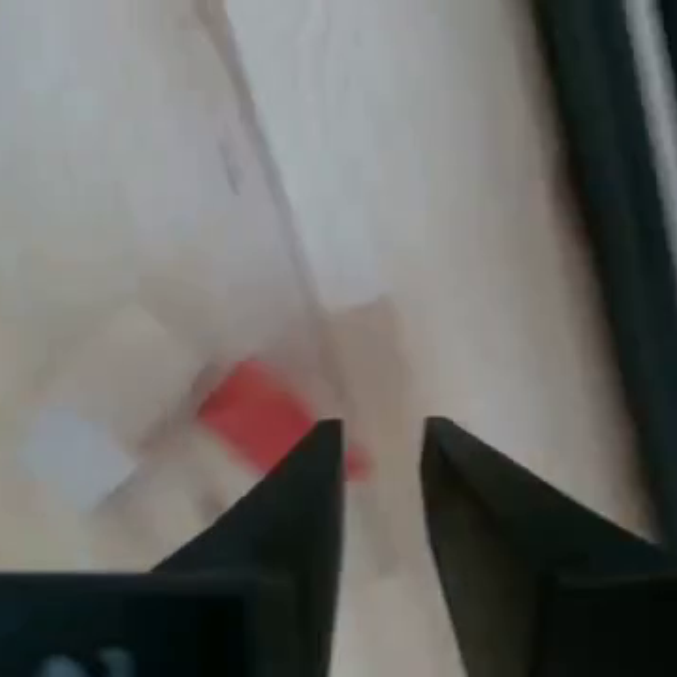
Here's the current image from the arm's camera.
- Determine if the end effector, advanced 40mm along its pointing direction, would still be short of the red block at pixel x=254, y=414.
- yep
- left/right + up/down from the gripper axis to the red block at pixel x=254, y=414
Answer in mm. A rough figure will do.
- left: 33mm and down: 31mm
